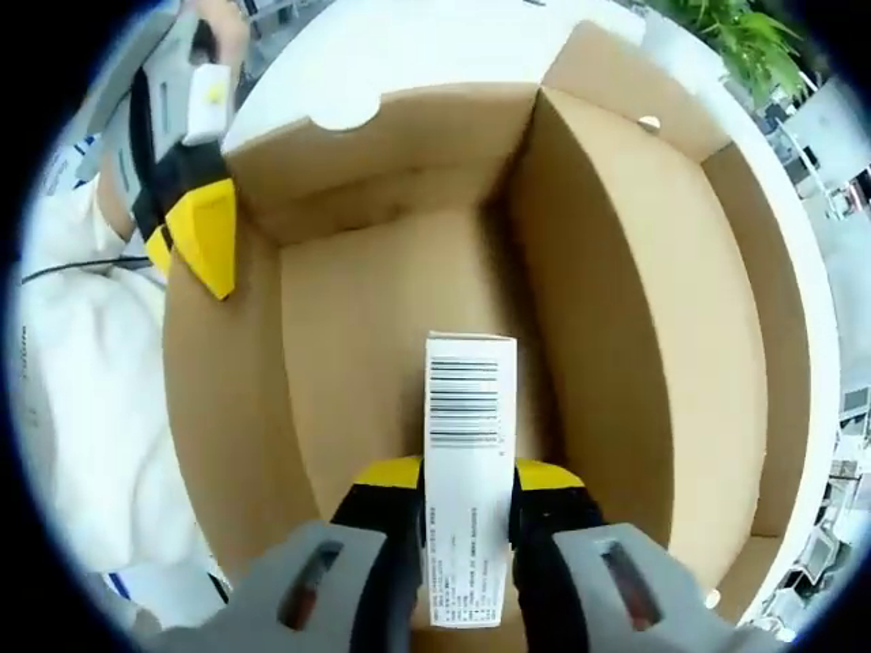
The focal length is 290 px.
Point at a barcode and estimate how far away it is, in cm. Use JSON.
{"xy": [464, 384], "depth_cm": 8.5}
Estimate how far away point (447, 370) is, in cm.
8.5
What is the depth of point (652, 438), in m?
0.068
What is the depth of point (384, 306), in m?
0.151
